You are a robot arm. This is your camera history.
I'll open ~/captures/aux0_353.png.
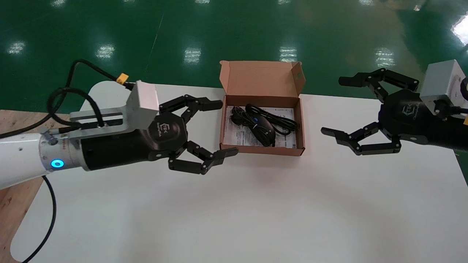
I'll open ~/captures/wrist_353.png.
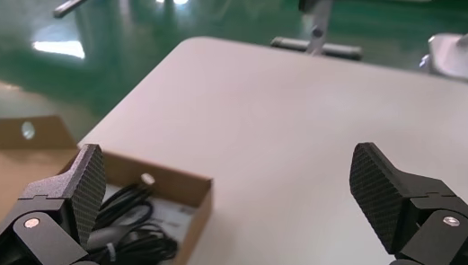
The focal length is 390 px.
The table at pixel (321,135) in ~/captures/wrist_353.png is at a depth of 61.5 centimeters.
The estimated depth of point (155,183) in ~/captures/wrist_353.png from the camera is 49.1 centimeters.
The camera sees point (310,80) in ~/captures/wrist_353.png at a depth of 73.8 centimeters.
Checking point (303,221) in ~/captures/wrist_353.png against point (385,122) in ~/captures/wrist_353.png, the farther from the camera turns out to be point (385,122) in ~/captures/wrist_353.png.
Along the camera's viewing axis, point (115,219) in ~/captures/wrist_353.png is 47.3 centimeters out.
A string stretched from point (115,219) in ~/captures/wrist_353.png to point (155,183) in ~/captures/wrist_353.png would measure 6.6 centimeters.
